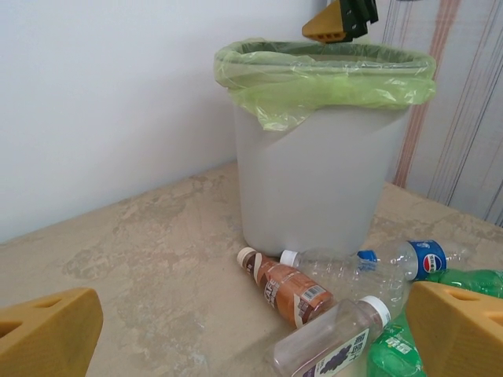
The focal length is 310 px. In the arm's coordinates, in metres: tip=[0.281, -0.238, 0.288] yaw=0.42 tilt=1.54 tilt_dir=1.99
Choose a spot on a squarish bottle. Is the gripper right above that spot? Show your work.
Squarish bottle: at (330, 342)
Spot straight below the gripper: below the picture
Offset right in the picture ≈ 0.084 m
Offset up in the picture ≈ 0.136 m
Picture right, in the arm's axes = (cos(yaw), sin(yaw)) = (cos(0.42), sin(0.42)) = (0.913, 0.408)
Picture up, in the arm's axes = (-sin(yaw), cos(yaw)) = (-0.408, 0.913)
Move = offset right × picture right + offset up × picture up = 0.084 × (0.913, 0.408) + 0.136 × (-0.408, 0.913) = (0.021, 0.158) m
Target = tip + move = (0.281, -0.238) + (0.021, 0.158) = (0.302, -0.080) m
Length of the move = √(0.021² + 0.158²) = 0.159 m
Lined up (within 0.02 m)? 0.159 ≥ 0.02, so no
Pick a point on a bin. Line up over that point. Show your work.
Bin: at (318, 173)
Spot straight below the gripper: below the picture
Offset right in the picture ≈ 0.086 m
Offset up in the picture ≈ 0.284 m
Picture right, in the arm's axes = (cos(yaw), sin(yaw)) = (cos(0.42), sin(0.42)) = (0.913, 0.408)
Picture up, in the arm's axes = (-sin(yaw), cos(yaw)) = (-0.408, 0.913)
Move = offset right × picture right + offset up × picture up = 0.086 × (0.913, 0.408) + 0.284 × (-0.408, 0.913) = (-0.037, 0.294) m
Target = tip + move = (0.281, -0.238) + (-0.037, 0.294) = (0.244, 0.056) m
Length of the move = √((-0.037)² + 0.294²) = 0.296 m
Lined up to begin with (within 0.02 m)? 0.296 ≥ 0.02, so no
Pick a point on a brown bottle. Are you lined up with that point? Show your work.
Brown bottle: at (289, 286)
Spot straight below the gripper: below the picture
Offset right in the picture ≈ 0.050 m
Offset up in the picture ≈ 0.209 m
Picture right, in the arm's axes = (cos(yaw), sin(yaw)) = (cos(0.42), sin(0.42)) = (0.913, 0.408)
Picture up, in the arm's axes = (-sin(yaw), cos(yaw)) = (-0.408, 0.913)
Move = offset right × picture right + offset up × picture up = 0.050 × (0.913, 0.408) + 0.209 × (-0.408, 0.913) = (-0.040, 0.211) m
Target = tip + move = (0.281, -0.238) + (-0.040, 0.211) = (0.241, -0.027) m
Length of the move = √((-0.040)² + 0.211²) = 0.215 m
Lined up (within 0.02 m)? 0.215 ≥ 0.02, so no
